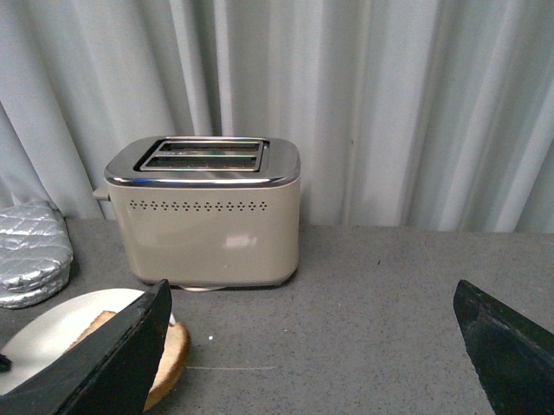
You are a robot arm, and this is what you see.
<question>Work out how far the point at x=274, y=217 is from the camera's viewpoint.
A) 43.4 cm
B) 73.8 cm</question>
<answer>A</answer>
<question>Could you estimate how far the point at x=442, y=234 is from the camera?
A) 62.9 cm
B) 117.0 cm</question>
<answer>A</answer>
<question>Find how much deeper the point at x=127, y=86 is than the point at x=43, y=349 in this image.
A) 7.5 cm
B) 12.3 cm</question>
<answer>B</answer>
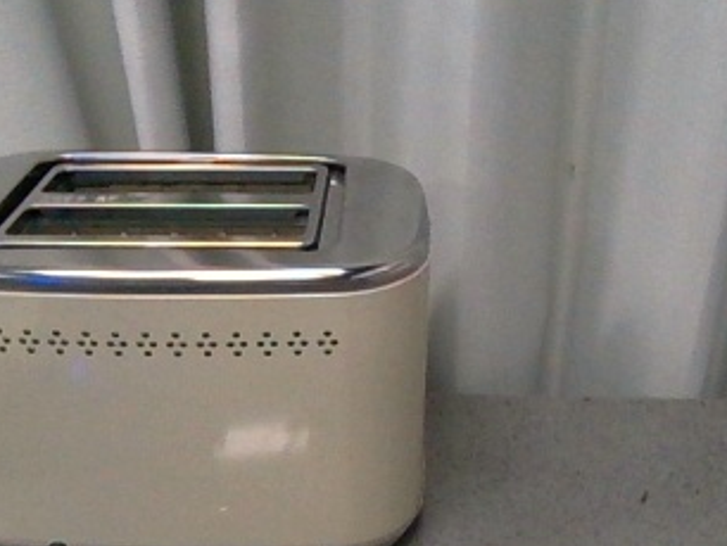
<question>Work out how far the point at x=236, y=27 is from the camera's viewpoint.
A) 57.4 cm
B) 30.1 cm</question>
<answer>A</answer>
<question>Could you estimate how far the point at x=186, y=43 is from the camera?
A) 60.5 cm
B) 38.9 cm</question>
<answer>A</answer>
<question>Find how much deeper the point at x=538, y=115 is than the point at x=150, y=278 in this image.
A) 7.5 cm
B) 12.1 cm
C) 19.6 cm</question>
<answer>C</answer>
